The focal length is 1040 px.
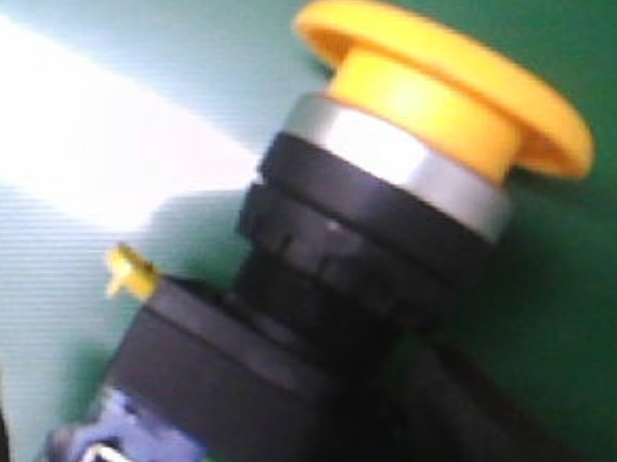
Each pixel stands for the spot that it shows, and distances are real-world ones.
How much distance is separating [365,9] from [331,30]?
1.1 centimetres

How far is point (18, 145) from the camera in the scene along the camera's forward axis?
155 millimetres

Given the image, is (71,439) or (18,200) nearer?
(71,439)

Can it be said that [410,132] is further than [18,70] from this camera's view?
No

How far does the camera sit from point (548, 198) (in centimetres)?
15.8

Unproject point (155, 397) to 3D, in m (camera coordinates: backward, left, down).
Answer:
(-0.109, 0.016, 0.017)

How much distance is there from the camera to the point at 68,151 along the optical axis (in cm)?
15.5

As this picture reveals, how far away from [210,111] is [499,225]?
5.4cm

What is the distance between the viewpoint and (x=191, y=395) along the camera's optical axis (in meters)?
0.11

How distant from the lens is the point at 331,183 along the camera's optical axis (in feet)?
0.37

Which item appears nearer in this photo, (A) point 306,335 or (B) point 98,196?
(A) point 306,335

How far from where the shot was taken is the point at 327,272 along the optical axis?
4.43 inches

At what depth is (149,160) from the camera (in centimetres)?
15.6

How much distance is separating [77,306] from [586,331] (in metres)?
0.07

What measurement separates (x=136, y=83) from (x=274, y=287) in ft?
0.18

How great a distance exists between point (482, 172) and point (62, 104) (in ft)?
0.23

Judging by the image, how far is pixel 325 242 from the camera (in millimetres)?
113

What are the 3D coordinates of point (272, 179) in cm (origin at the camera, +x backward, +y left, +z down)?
(-11.7, 0.4, -0.6)

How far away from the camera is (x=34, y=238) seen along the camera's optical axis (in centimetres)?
15.5

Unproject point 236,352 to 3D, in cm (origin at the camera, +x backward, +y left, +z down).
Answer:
(-10.9, 0.8, 1.3)

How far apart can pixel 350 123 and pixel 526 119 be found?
1.9cm
